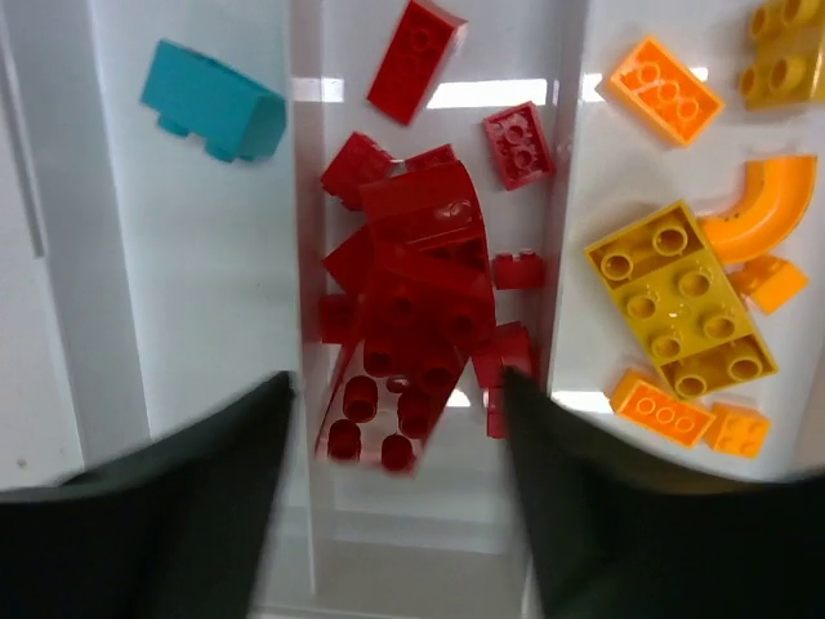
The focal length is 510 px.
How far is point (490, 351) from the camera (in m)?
0.17
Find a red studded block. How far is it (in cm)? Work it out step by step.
Location: (513, 129)
Edges: (507, 109), (531, 181)
Apparent span = √((531 - 507)² + (181 - 109)²) = 76 px
Real span ≈ 2.4 cm
Depth = focal length × real span / apparent span = 510 × 2.4 / 76 = 16.1 cm
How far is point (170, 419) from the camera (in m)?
0.21
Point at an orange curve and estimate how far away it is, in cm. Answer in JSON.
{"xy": [771, 206], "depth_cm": 16.0}
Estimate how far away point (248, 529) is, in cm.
12.6
